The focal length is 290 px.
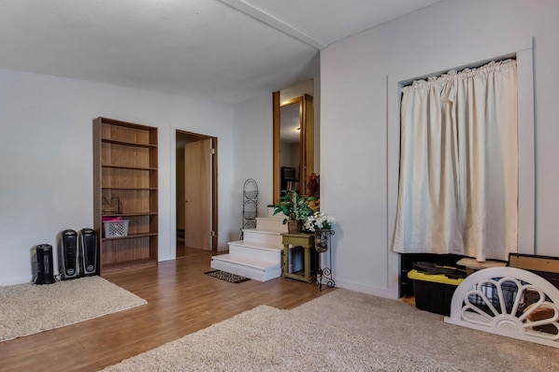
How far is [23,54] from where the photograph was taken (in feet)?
10.6

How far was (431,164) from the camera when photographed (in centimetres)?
278

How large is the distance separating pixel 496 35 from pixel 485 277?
1.90 metres

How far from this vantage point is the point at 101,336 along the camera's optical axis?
2133mm

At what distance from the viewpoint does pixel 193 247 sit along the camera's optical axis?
19.3ft

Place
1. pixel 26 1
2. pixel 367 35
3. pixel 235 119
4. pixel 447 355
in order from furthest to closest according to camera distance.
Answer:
pixel 235 119
pixel 367 35
pixel 26 1
pixel 447 355

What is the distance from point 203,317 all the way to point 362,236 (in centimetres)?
177

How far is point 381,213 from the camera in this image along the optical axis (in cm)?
300

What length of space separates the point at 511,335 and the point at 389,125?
195 centimetres

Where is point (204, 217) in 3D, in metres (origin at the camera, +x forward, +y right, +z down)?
(5.69, -1.46, 0.61)

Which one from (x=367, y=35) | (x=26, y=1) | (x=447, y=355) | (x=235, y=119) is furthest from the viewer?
(x=235, y=119)

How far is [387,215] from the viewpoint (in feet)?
9.73

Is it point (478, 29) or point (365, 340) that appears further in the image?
point (478, 29)

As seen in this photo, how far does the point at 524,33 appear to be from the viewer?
229cm

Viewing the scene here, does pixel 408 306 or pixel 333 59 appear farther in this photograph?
pixel 333 59

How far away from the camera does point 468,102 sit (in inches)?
101

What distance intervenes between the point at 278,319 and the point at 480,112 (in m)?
2.38

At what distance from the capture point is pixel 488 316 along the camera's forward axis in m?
2.18

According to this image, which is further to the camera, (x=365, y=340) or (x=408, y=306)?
(x=408, y=306)

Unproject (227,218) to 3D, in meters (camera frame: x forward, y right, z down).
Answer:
(5.71, -1.01, 0.63)

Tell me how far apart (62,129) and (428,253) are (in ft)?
15.3

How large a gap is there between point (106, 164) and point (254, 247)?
8.16ft

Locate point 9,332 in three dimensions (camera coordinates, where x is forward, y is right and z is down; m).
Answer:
(2.17, -2.03, 1.10)
